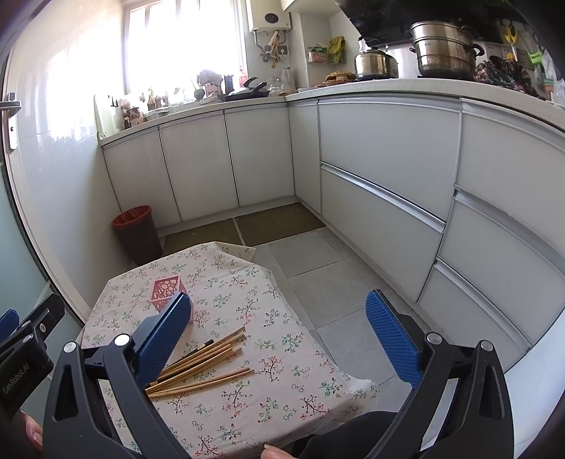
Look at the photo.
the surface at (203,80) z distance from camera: 1215 millimeters
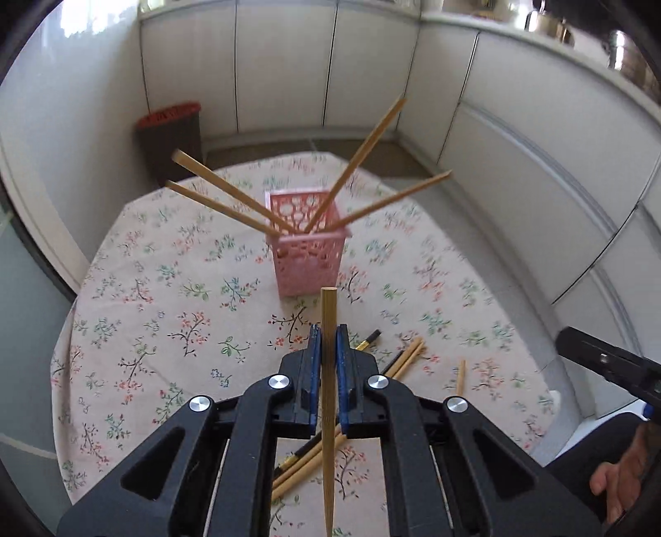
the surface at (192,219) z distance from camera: 364 millimeters
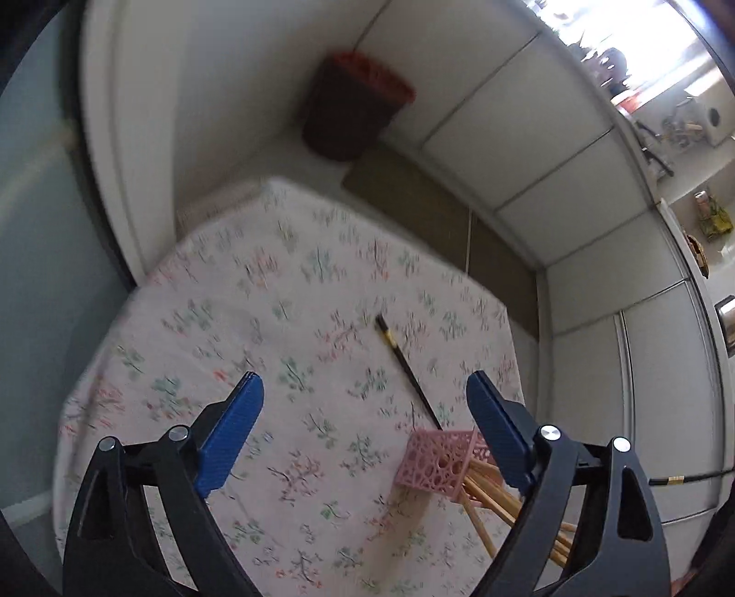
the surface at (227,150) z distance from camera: 482 millimeters
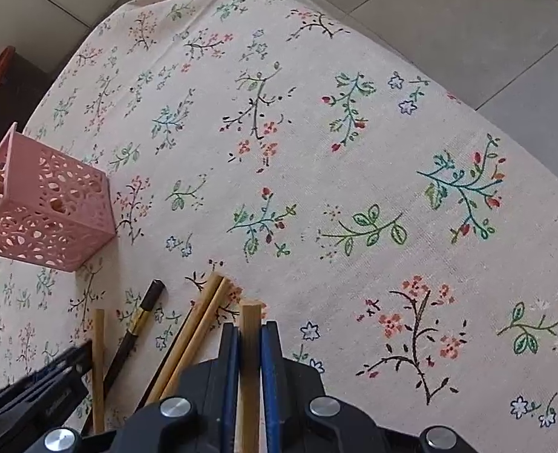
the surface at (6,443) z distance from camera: 118 millimeters
